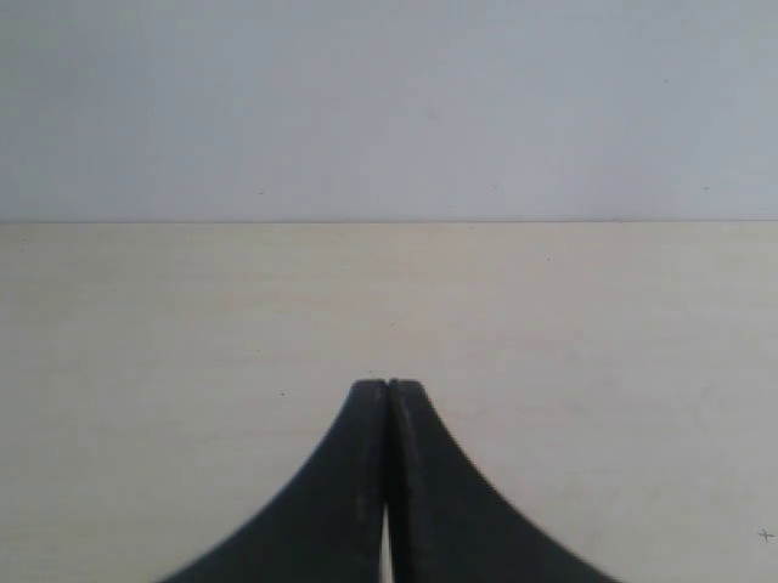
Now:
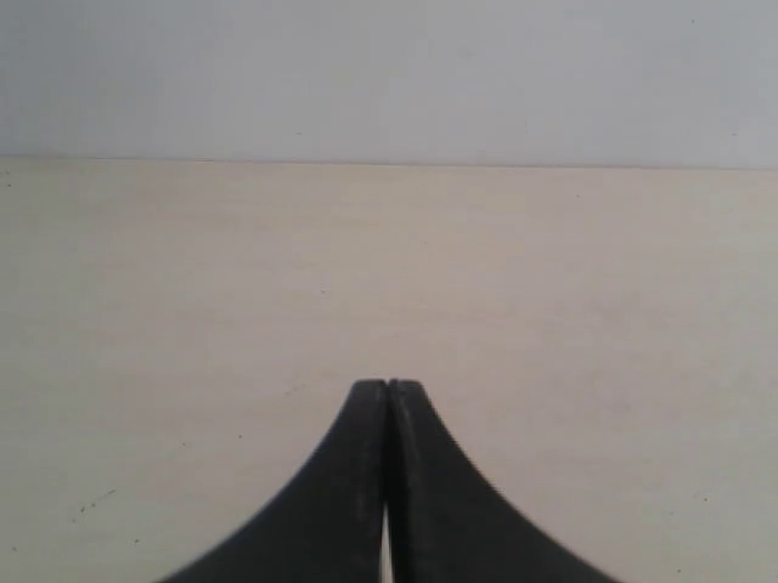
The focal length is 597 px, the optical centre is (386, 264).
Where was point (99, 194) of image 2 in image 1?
[43, 273]
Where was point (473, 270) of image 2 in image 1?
[442, 360]
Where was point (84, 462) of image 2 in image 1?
out of view
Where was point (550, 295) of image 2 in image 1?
[520, 391]
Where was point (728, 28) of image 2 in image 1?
[702, 87]
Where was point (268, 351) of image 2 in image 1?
[222, 480]
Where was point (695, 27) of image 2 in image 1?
[668, 86]
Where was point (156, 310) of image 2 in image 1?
[101, 428]
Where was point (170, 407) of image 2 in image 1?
[114, 562]
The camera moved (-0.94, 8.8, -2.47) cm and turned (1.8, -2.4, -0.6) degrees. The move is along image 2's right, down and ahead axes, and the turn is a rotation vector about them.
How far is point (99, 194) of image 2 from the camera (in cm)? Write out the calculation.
In image 1: (43, 273)
Lens distortion: small
Without the rotation = (43, 273) rotated by (-1.8, 2.4, 0.6) degrees = (75, 288)
Parallax in y = 288 - 194 = 94 px
Pixels from centre = 288 - 264 = 24 px
Depth = (focal length × move down - pixels from centre × move ahead) / parallax = (597 × 8.8 - 24 × (-2.47)) / 94 = (5253.6 - (-59.28)) / 94 = 5312.88 / 94 = 56.5 cm
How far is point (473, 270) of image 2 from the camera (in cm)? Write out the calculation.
In image 1: (442, 360)
Lens distortion: small
Without the rotation = (442, 360) rotated by (-1.8, 2.4, 0.6) degrees = (467, 381)
Parallax in y = 381 - 270 = 111 px
Pixels from centre = 381 - 264 = 117 px
Depth = (focal length × move down - pixels from centre × move ahead) / parallax = (597 × 8.8 - 117 × (-2.47)) / 111 = (5253.6 - (-288.99)) / 111 = 5542.59 / 111 = 49.9 cm
